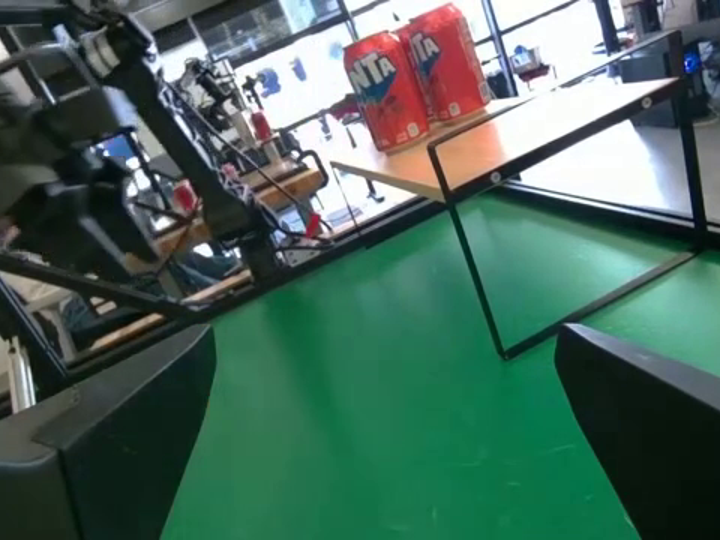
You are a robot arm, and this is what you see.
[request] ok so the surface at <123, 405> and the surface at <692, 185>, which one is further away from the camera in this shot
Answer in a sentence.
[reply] My answer is the surface at <692, 185>.
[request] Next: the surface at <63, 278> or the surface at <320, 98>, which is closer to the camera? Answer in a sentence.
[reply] The surface at <63, 278> is closer to the camera.
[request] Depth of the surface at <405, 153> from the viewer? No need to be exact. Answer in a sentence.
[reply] I'd estimate 533mm.
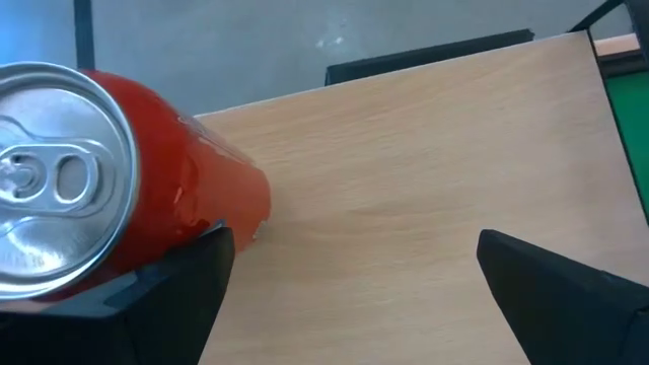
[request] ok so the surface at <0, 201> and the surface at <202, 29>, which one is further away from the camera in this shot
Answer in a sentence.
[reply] My answer is the surface at <202, 29>.
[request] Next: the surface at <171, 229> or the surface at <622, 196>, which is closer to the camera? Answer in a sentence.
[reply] The surface at <171, 229> is closer to the camera.
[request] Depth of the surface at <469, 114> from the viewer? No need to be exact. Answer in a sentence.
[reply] I'd estimate 196mm.
